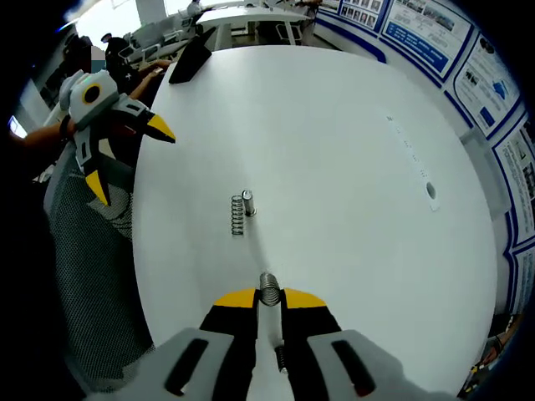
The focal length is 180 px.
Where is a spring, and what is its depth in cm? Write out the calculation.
Location: (236, 202)
Endpoints: (237, 195), (237, 234)
Size in the image = 234 - 195 = 39 px
Actual size ~ 5.3 cm
Depth = focal length * actual size / size in the image = 180 * 5.3 / 39 = 24.5 cm
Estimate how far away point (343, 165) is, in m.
0.273
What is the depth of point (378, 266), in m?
0.219
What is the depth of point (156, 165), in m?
0.257
